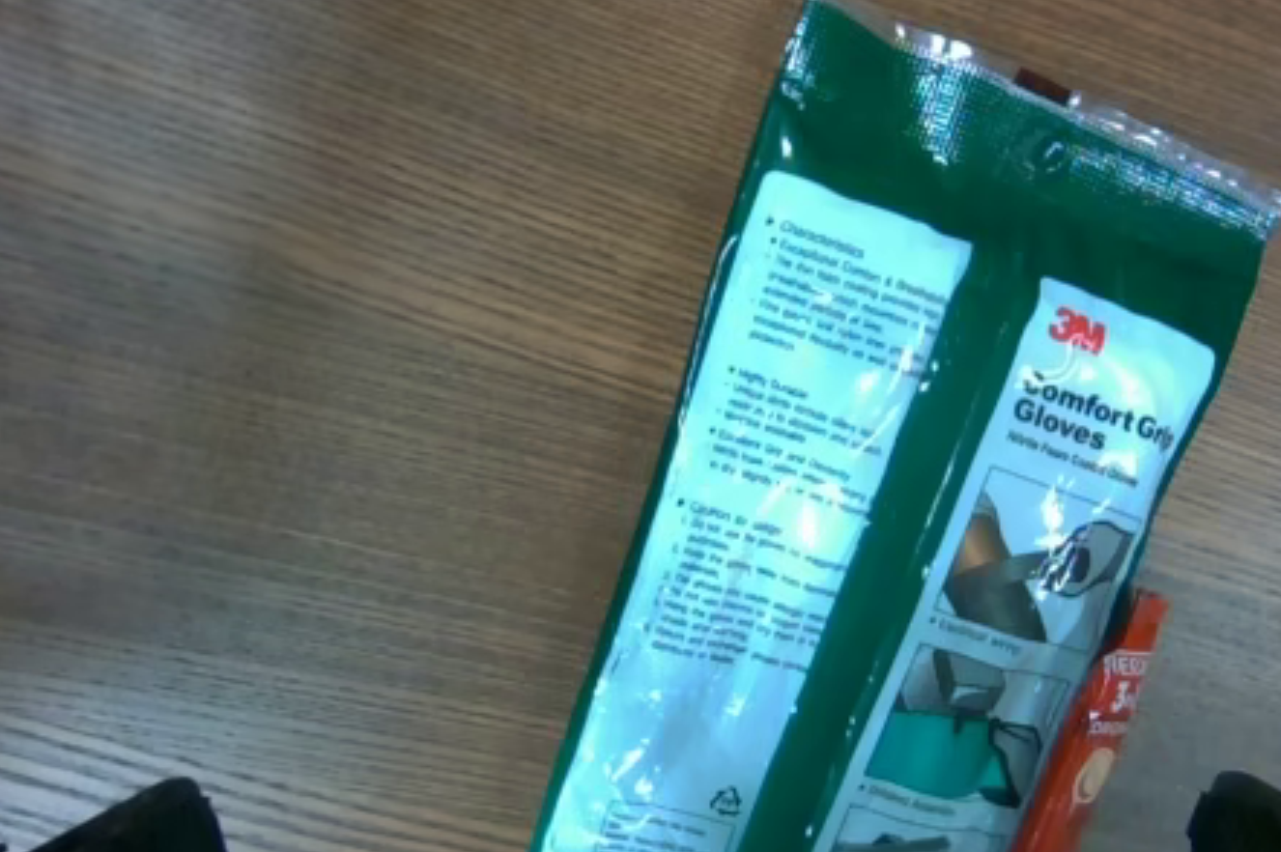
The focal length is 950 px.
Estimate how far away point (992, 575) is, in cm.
23.6
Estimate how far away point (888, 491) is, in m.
0.23
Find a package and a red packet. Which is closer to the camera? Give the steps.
Package: at (983, 279), depth ≈ 22.4 cm
Red packet: at (1099, 717), depth ≈ 24.8 cm
Comparison: 22.4 < 24.8
Answer: package
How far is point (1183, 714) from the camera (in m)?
0.27
